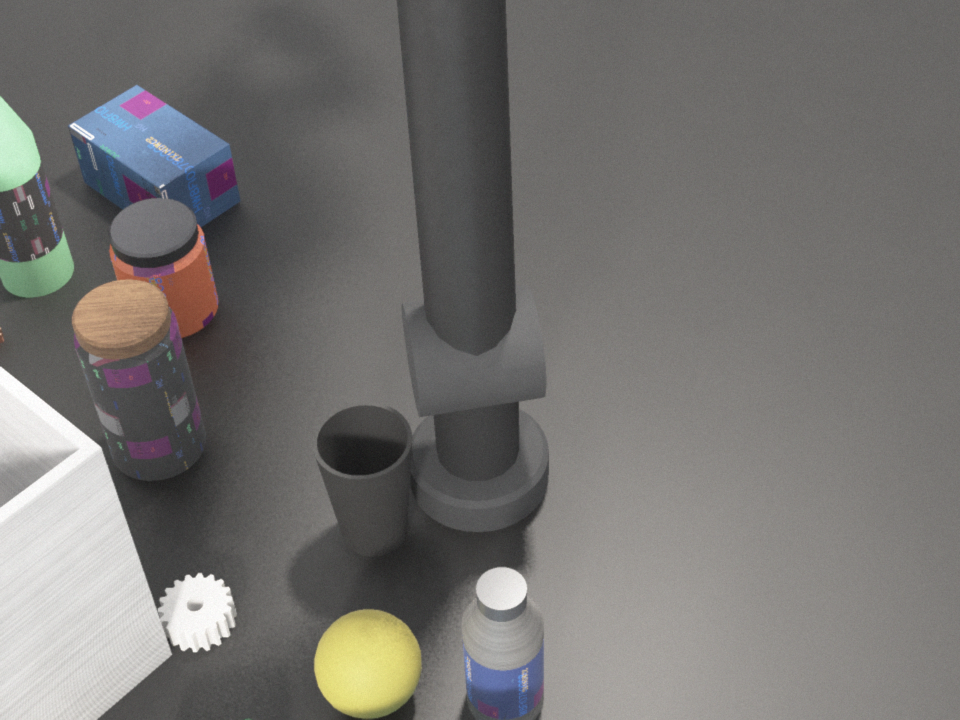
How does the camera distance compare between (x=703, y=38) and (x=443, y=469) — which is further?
(x=703, y=38)

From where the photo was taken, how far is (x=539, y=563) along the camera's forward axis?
1.050m

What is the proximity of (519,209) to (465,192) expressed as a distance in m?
0.432

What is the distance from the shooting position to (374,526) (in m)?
1.025

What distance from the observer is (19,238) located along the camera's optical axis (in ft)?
3.929

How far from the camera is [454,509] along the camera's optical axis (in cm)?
105.0

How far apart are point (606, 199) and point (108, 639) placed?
0.590 m

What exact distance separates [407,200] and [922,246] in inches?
17.27

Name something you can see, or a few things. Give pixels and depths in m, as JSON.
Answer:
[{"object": "gear", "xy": [197, 612], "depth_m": 1.007}]

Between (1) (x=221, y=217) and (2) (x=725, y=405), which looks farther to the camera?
(1) (x=221, y=217)

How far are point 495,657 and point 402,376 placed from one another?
32.7 centimetres

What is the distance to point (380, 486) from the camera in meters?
0.989

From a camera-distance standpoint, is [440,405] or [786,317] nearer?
[440,405]

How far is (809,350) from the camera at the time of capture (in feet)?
3.865

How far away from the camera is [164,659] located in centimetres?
100.5

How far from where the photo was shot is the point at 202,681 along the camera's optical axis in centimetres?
99.5

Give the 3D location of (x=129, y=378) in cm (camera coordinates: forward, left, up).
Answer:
(102.1, 23.8, -1.3)

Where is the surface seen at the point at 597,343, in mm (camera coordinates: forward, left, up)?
(1190, -93, 13)
